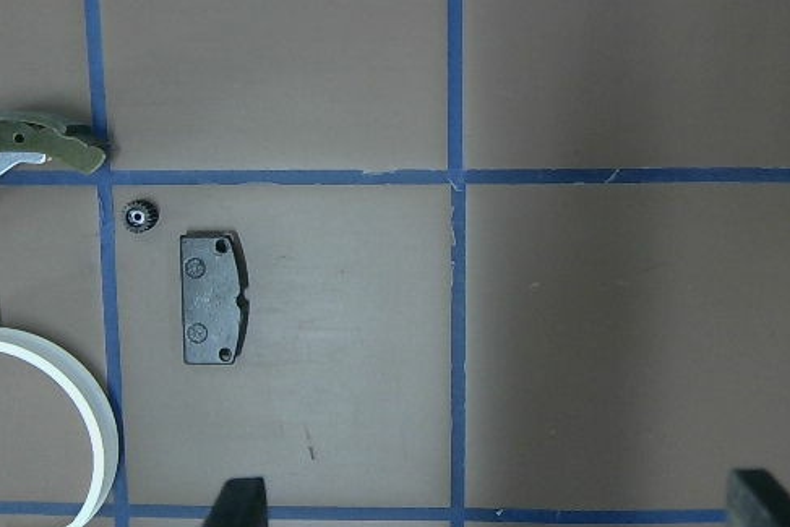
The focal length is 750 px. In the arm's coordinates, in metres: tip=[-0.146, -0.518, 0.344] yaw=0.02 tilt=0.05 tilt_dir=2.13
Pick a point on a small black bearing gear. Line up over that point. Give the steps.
Small black bearing gear: pixel (141, 213)
Going straight down, the gripper lands at: (467, 266)
Offset right in the image ≈ -0.218 m
Offset up in the image ≈ 0.042 m
Image right, in the arm's axes = (cos(yaw), sin(yaw)) = (cos(0.02), sin(0.02)) = (1.000, 0.020)
Image up, in the arm's axes = (-sin(yaw), cos(yaw)) = (-0.020, 1.000)
Move = offset right × image right + offset up × image up = -0.218 × (1.000, 0.020) + 0.042 × (-0.020, 1.000) = (-0.219, 0.038) m
Target = tip + move = (-0.146, -0.518) + (-0.219, 0.038) = (-0.365, -0.480) m
Length of the move = √((-0.219)² + 0.038²) = 0.222 m
Lined up before moving (within 0.02 m)? 0.222 ≥ 0.02, so no
